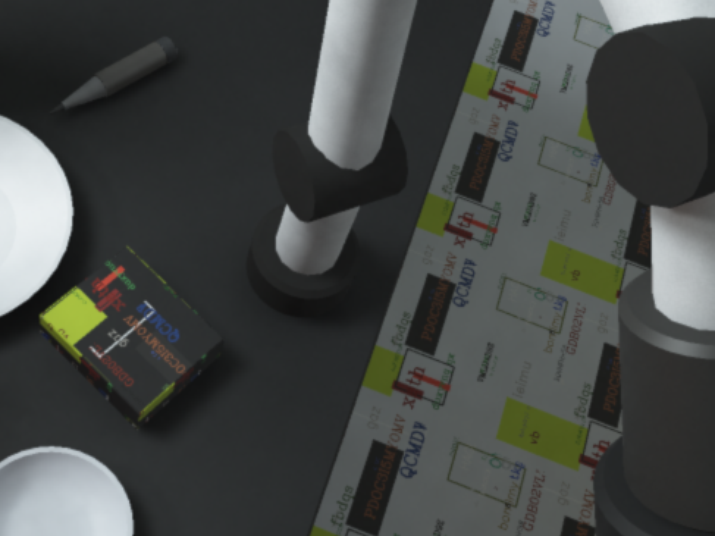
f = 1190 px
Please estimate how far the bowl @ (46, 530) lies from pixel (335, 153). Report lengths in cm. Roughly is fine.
27 cm
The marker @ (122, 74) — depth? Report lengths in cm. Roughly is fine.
80 cm
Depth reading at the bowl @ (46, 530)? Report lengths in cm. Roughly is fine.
66 cm
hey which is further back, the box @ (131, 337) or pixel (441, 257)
pixel (441, 257)
